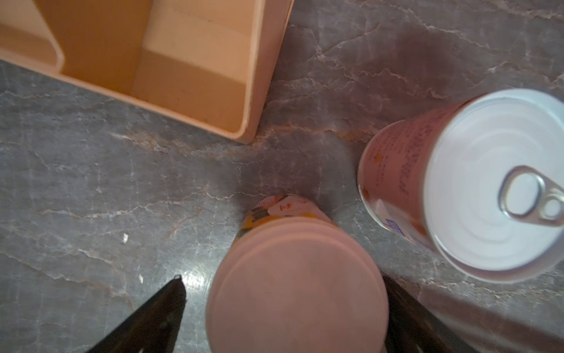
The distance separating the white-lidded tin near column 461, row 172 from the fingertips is 9.2 cm.
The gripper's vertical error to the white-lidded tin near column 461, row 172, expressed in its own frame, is 5.2 cm up.
